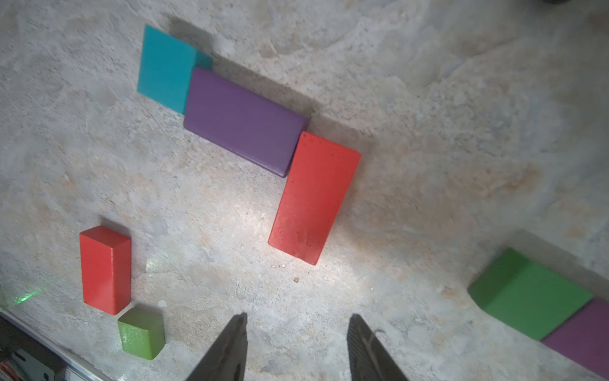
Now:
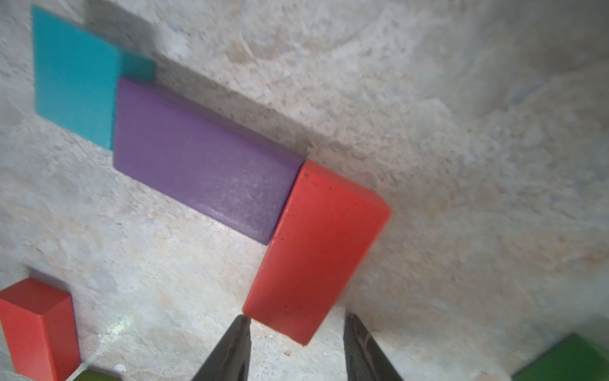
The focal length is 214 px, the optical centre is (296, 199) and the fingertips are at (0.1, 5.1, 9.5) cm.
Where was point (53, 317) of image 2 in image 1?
[118, 254]
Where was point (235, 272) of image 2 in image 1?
[258, 211]
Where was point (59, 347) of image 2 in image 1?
[117, 284]
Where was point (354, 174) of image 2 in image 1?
[343, 130]
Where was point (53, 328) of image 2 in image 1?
[118, 261]
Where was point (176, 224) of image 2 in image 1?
[217, 175]
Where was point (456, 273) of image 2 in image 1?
[418, 202]
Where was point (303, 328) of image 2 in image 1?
[311, 252]
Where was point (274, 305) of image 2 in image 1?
[289, 234]
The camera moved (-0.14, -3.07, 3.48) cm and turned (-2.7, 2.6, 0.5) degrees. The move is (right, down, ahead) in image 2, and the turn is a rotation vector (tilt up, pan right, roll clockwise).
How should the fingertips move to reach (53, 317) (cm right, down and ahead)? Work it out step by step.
In image 1: (118, 254)
Lens distortion: small
With the camera's turn undone = (118, 254) rotated by (2.7, -2.6, -0.5) degrees = (104, 247)
Parallax in y = 247 − 317 = -70 px
Pixels from centre = 247 − 199 = 48 px
Depth = (focal length × move down − pixels from centre × move ahead) ÷ parallax = (214 × (-3.07) − 48 × 3.48) ÷ (-70) = (-656.98 − 167.04) ÷ (-70) = -824.02 ÷ (-70) = 11.8 cm
Right of the camera ≈ -13.5 cm
Down from the camera ≈ 6.1 cm
From the fingertips = (right, down, depth) − fingertips = (-13.5, 6.1, 11.8) − (0.1, 5.1, 9.5) = (-13.6, 1.0, 2.3) cm
Between the fingers? no
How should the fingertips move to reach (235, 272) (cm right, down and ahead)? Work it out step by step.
In image 1: (258, 211)
Lens distortion: small
With the camera's turn undone = (258, 211) rotated by (2.7, -2.6, -0.5) degrees = (248, 201)
Parallax in y = 201 − 272 = -71 px
Pixels from centre = 201 − 199 = 2 px
Depth = (focal length × move down − pixels from centre × move ahead) ÷ parallax = (214 × (-3.07) − 2 × 3.48) ÷ (-71) = (-656.98 − 6.96) ÷ (-71) = -663.94 ÷ (-71) = 9.4 cm
Right of the camera ≈ -2.7 cm
Down from the camera ≈ 3.0 cm
From the fingertips = (right, down, depth) − fingertips = (-2.7, 3.0, 9.4) − (0.1, 5.1, 9.5) = (-2.8, -2.1, -0.1) cm
Between the fingers? no
